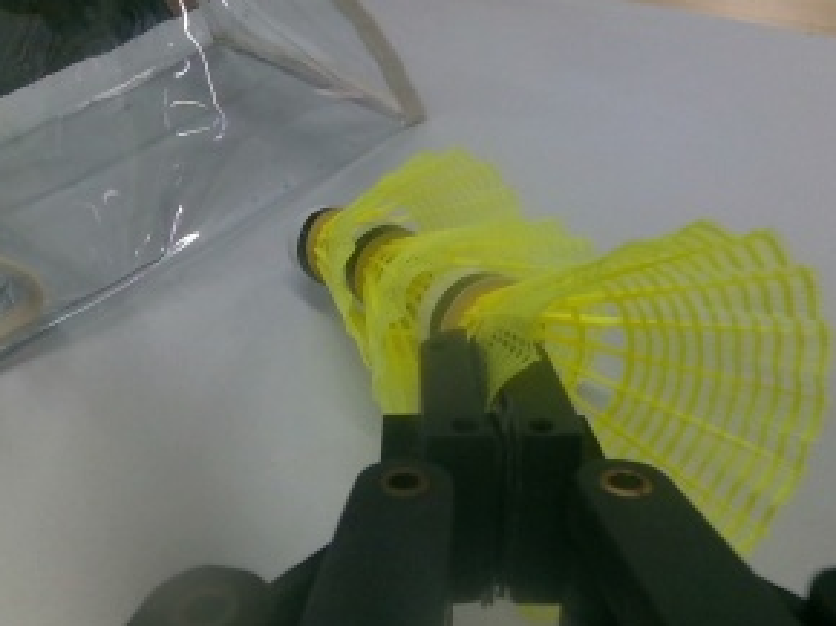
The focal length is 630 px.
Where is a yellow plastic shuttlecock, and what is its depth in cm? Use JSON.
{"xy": [678, 327], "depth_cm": 14.6}
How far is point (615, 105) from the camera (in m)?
0.27
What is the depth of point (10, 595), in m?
0.16
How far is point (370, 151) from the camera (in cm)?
28.6
